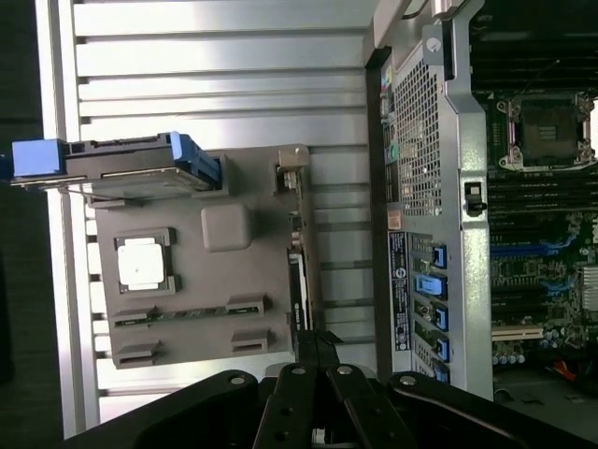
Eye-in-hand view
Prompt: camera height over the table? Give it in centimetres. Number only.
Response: 37.9

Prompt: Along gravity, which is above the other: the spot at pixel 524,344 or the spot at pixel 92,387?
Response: spot at pixel 524,344

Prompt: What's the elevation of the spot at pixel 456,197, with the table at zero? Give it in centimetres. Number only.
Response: 16.4

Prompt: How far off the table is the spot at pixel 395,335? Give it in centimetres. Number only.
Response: 1.6

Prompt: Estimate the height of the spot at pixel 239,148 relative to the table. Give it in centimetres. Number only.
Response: 0.0

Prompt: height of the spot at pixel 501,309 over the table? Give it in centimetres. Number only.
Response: 2.0

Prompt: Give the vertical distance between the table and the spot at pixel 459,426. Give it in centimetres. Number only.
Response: 29.5

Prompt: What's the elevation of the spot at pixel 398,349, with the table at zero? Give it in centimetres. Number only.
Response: 1.6

